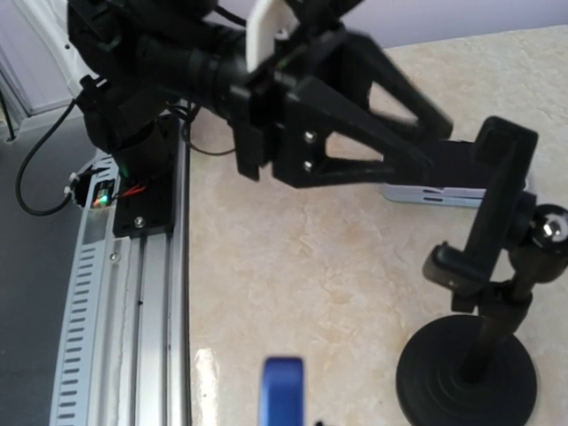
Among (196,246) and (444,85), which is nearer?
(196,246)

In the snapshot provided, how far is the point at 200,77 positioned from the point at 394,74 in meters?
0.115

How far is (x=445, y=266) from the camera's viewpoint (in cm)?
17.8

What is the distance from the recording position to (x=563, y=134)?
0.484 meters

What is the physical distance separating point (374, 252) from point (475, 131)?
0.689ft

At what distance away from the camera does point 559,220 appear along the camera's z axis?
18.0 cm

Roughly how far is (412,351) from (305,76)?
237 mm

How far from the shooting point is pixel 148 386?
14.73 inches

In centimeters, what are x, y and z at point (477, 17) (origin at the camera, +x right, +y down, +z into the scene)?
(32.0, -31.6, 66.1)

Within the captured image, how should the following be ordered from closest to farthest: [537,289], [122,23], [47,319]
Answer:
[122,23] → [537,289] → [47,319]

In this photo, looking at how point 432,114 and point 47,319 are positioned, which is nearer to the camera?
point 432,114

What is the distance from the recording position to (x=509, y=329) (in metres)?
0.243

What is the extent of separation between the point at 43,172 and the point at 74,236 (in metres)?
0.151

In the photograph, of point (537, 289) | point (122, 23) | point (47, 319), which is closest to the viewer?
point (122, 23)

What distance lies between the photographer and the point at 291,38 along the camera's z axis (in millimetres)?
237

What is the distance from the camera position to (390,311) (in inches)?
15.18

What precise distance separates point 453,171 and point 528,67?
10.72 inches

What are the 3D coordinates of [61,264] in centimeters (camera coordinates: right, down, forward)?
(-24.4, 5.7, 47.7)

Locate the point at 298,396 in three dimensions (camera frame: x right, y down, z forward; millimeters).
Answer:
(3, 30, 71)

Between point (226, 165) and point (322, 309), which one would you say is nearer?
point (322, 309)

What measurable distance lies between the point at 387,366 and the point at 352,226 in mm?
147

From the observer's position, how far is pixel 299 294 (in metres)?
0.412

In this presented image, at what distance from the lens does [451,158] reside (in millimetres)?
453
